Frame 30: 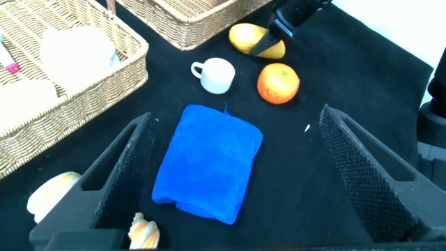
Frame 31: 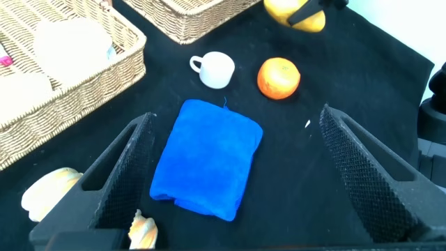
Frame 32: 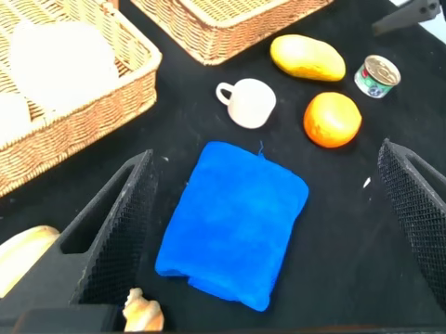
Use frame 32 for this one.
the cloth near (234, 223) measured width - 11 centimetres.
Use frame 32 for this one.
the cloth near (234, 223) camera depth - 29 centimetres.
